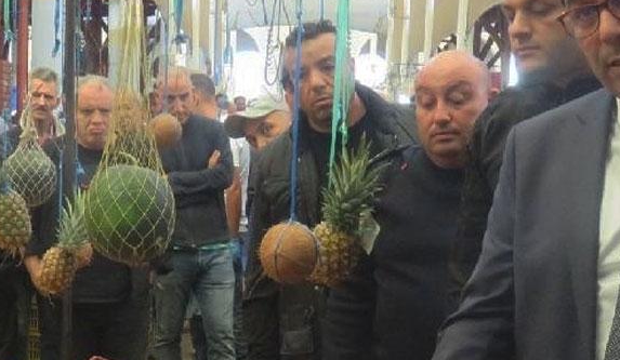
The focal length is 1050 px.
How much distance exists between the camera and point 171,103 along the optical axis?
449cm

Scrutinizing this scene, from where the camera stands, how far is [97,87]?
11.9ft

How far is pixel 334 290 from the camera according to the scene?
8.44 feet

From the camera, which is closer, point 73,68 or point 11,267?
point 73,68

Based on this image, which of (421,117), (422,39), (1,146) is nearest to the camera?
(421,117)

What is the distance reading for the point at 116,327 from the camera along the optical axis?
13.1ft

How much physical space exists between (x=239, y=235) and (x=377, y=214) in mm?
3359

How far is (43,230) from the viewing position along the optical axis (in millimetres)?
3965

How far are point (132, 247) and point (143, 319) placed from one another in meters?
1.67

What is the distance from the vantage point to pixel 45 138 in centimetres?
419

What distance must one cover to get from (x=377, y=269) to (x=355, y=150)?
1.28ft

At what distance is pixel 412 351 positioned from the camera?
2.38m

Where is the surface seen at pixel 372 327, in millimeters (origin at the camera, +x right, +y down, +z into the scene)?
(151, 353, 2536)

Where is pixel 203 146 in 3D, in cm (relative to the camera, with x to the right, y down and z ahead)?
(-46, -14, 455)

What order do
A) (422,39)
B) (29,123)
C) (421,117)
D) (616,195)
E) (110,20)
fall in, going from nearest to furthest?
(616,195), (421,117), (29,123), (110,20), (422,39)

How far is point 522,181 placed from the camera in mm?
1433

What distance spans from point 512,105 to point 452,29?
24.2 feet

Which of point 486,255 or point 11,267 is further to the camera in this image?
point 11,267

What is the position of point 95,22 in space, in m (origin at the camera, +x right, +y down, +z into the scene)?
(-2.58, -1.90, 12.66)

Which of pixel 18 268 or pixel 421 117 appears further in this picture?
pixel 18 268

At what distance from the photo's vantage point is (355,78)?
2781 mm

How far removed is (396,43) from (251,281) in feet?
33.3

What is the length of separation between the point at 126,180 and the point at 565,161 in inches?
52.1
